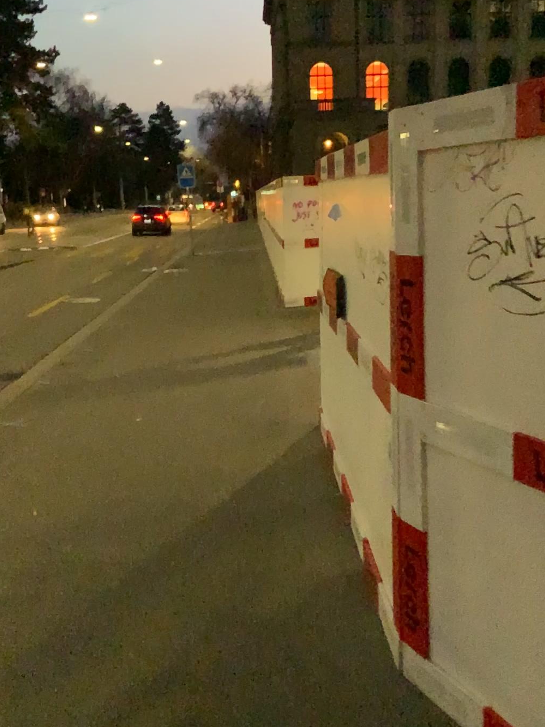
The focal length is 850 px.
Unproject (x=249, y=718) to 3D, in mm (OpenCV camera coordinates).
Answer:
(-82, 1279, 3082)

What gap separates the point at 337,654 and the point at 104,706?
938 millimetres

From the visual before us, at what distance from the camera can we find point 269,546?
181 inches

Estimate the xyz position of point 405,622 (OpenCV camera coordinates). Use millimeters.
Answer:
(503, 974, 3201)

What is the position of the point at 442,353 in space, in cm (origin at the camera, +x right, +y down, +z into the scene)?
(57, -3, 286)

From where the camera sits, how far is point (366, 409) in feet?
13.3

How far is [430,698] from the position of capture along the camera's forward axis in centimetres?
315

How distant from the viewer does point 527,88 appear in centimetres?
232

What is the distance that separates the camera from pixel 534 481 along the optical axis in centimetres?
248

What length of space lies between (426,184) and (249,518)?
8.87 ft

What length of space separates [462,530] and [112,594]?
1.92 metres

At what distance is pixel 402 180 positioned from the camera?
2.95 meters

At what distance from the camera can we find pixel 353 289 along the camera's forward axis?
4024mm

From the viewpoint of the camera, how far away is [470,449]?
2.78 meters

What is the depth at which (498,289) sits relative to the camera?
101 inches
